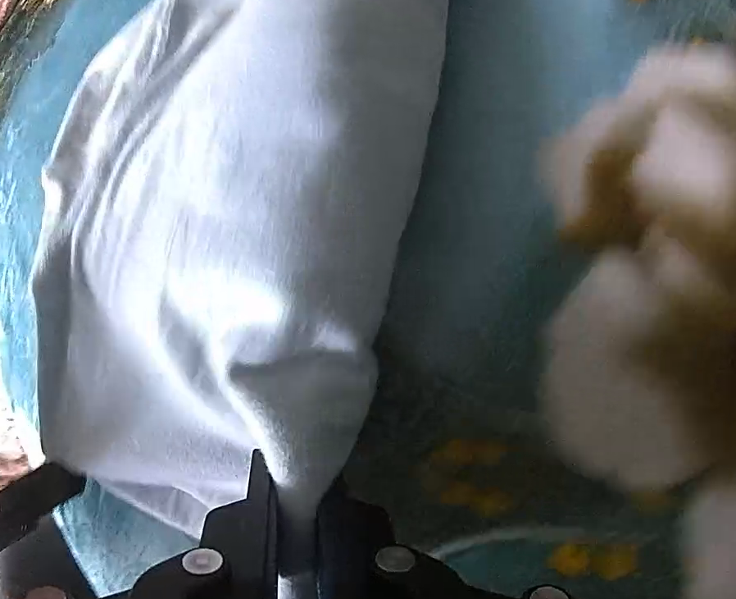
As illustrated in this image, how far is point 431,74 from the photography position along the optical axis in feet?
0.457

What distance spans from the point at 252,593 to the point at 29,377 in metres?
0.272

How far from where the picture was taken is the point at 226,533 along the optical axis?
0.081 m

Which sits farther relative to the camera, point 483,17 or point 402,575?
point 483,17

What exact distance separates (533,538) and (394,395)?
2.09 inches

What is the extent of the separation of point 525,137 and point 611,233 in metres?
0.037

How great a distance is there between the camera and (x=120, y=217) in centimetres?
18.3

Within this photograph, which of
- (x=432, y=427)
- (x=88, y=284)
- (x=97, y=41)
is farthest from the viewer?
(x=97, y=41)

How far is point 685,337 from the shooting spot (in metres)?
0.097

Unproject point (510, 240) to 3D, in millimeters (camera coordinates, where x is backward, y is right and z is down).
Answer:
(-126, 37, -15)

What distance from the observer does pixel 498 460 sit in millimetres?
114

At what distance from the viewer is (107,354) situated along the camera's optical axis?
172mm

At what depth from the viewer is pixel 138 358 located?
0.162 metres

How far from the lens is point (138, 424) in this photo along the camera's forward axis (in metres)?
0.160

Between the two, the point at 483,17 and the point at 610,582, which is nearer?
the point at 610,582

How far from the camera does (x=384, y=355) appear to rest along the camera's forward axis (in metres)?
0.137

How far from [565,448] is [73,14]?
565 millimetres

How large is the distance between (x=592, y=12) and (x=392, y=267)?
10.4cm

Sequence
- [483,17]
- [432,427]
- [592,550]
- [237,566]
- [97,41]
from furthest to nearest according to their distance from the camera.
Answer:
[97,41] → [483,17] → [432,427] → [592,550] → [237,566]

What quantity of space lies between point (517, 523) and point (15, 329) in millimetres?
331

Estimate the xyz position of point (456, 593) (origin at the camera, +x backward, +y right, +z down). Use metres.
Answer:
(-0.068, 0.016, 0.045)

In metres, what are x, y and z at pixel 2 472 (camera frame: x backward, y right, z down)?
(-0.816, -0.775, 0.367)

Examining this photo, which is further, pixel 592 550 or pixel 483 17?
pixel 483 17
